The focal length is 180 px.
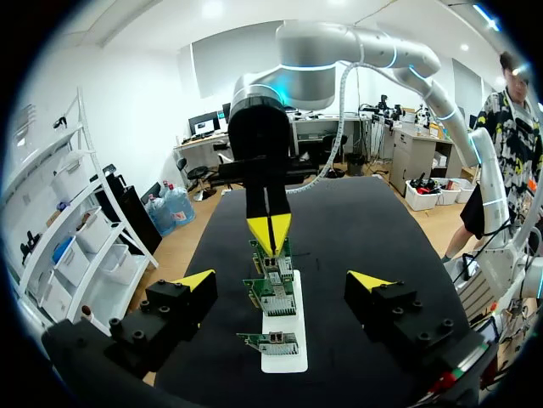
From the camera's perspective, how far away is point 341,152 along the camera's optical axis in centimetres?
238.1

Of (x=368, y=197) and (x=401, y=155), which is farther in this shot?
(x=401, y=155)

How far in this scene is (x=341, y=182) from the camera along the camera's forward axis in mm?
690

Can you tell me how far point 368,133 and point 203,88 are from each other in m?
2.836

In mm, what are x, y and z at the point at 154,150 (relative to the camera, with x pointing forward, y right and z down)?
(1922, -1719, -781)

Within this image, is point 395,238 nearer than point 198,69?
Yes

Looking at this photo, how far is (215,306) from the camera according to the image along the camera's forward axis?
0.333m

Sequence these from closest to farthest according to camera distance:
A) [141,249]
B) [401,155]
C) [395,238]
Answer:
[395,238] → [141,249] → [401,155]

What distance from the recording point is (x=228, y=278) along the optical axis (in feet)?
1.305

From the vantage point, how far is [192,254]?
58.69 inches

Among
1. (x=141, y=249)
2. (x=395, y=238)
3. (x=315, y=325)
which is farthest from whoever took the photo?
(x=141, y=249)

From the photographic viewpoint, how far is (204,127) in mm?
2596

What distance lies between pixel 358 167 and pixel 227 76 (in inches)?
99.23

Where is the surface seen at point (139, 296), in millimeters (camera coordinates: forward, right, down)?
(1071, -1250, 785)

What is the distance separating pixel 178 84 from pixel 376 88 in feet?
10.921

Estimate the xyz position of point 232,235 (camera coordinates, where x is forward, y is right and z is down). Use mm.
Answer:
(523, -142, 85)

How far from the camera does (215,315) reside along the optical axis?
314mm

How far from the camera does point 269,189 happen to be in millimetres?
208

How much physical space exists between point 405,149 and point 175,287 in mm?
2146

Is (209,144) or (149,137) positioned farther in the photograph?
(209,144)

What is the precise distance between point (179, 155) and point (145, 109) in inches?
39.35

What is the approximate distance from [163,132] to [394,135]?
3215mm

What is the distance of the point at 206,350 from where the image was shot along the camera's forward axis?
246 mm
